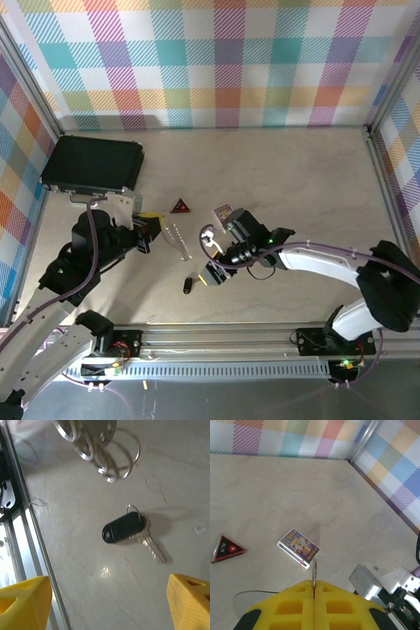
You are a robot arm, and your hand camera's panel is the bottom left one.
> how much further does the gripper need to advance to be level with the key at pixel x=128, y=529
Still 9.2 cm.
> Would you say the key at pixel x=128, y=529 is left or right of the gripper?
Easy: right.
